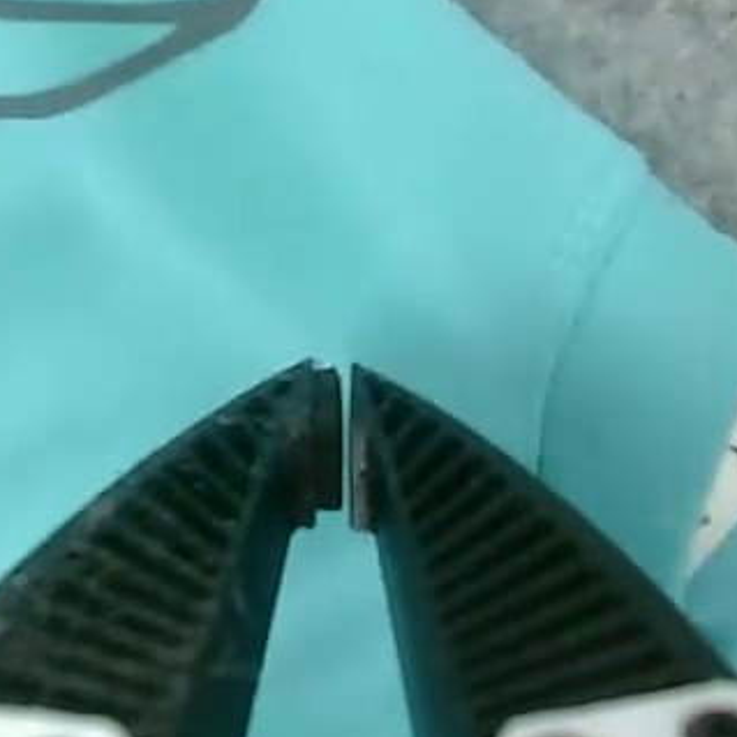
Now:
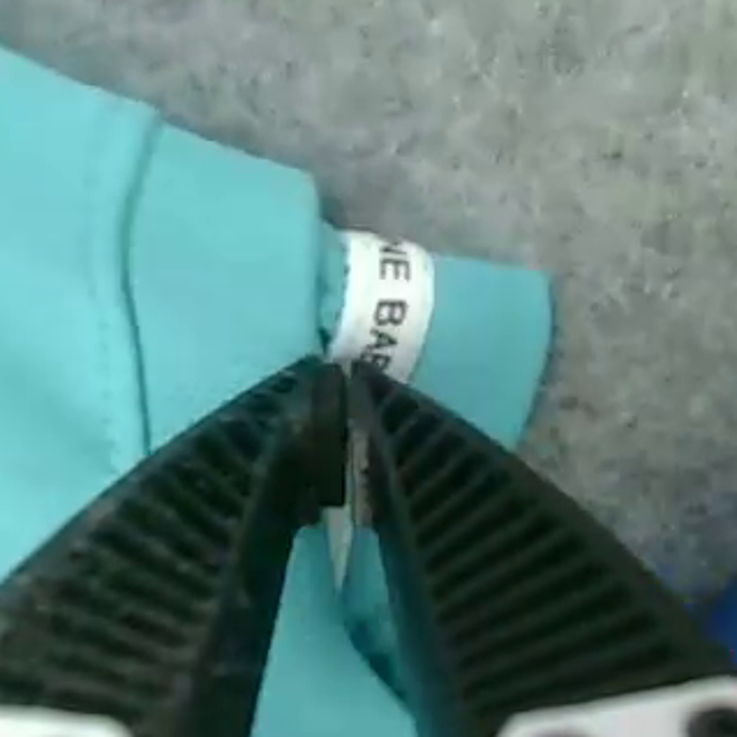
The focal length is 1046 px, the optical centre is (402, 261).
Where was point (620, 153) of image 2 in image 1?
out of view
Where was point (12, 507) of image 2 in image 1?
hidden
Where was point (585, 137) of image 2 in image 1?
out of view
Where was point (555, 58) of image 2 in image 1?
out of view
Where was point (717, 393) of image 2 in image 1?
out of view
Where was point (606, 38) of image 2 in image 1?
out of view
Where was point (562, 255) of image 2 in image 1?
out of view
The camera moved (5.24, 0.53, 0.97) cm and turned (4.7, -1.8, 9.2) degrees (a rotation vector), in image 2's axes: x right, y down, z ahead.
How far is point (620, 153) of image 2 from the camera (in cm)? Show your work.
In image 1: out of view, so can't triangulate
Estimated depth ≈ 12.5 cm
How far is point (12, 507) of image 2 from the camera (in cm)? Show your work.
In image 1: hidden, so can't triangulate
Estimated depth ≈ 13.0 cm
